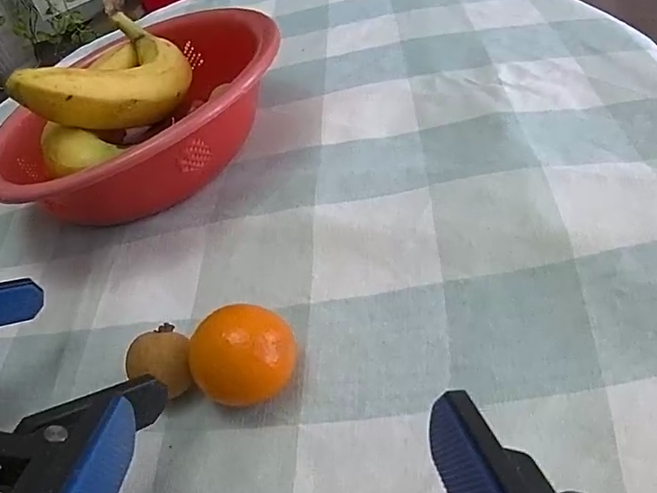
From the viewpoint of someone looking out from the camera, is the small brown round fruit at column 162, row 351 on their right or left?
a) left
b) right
a) left
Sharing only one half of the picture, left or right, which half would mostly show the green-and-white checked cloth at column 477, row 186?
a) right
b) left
a) right
